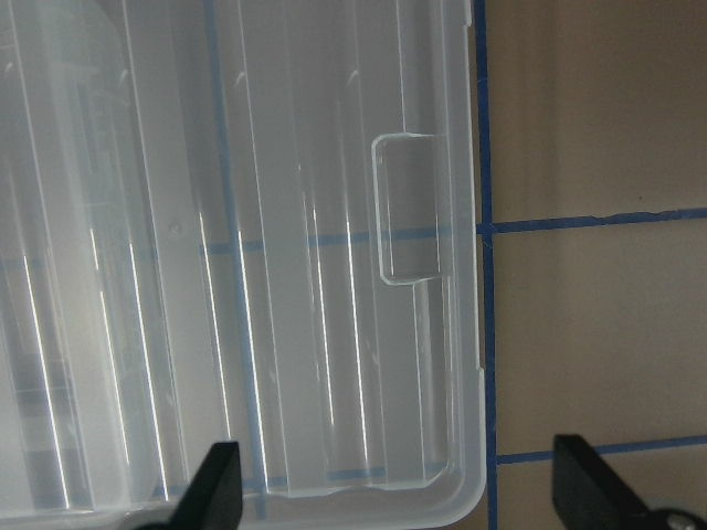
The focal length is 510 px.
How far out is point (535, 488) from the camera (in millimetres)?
534

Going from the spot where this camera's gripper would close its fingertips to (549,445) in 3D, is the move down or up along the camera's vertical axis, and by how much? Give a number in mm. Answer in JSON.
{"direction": "down", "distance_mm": 128}

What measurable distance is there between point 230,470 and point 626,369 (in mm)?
495

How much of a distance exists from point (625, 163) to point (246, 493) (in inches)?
18.37

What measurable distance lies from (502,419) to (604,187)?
0.815 ft

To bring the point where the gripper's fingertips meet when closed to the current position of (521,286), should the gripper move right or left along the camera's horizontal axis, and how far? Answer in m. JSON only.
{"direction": "right", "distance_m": 0.149}

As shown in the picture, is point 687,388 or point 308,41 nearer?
point 308,41

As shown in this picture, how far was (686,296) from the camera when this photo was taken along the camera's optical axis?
0.510 meters

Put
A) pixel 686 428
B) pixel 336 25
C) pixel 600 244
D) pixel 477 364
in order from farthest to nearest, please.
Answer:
pixel 686 428, pixel 600 244, pixel 336 25, pixel 477 364

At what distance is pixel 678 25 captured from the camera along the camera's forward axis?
1.533 ft

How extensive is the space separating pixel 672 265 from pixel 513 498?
0.286 m

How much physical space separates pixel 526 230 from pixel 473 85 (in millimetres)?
143

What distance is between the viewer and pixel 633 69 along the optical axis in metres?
0.471

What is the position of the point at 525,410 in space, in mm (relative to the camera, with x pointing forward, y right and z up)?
(519, 171, -147)

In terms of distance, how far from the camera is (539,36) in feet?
1.516

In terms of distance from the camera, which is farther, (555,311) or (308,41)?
(555,311)

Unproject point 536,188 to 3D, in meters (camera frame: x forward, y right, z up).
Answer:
(0.484, 0.170, 0.072)

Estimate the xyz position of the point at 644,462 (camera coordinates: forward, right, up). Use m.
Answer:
(0.537, 0.303, -0.207)

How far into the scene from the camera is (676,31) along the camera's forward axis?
468 millimetres

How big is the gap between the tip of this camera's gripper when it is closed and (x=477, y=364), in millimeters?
190

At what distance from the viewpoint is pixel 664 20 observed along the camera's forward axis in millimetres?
466

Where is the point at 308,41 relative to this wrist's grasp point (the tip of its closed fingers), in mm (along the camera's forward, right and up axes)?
(253, -50, 237)

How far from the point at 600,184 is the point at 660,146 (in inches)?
2.62

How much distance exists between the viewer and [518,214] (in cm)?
48.7

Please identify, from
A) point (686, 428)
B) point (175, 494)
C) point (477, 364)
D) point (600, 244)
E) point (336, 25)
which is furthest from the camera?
point (686, 428)

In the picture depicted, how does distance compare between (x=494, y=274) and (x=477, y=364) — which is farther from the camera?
(x=494, y=274)

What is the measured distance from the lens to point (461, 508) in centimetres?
32.3
